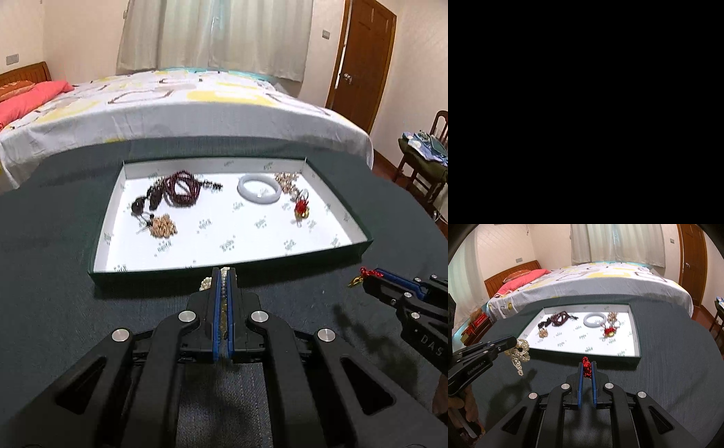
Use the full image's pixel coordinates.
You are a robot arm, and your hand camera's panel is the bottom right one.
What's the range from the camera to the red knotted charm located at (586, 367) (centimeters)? Approximately 11.9 centimeters.
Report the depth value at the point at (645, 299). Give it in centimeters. Approximately 42.9 centimeters.
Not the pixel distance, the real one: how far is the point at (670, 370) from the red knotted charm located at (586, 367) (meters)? Approximately 0.188 meters.
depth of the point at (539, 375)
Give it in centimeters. Approximately 21.0 centimeters.
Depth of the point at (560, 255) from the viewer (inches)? Approximately 61.2 inches.
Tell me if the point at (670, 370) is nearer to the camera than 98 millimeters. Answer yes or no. No.
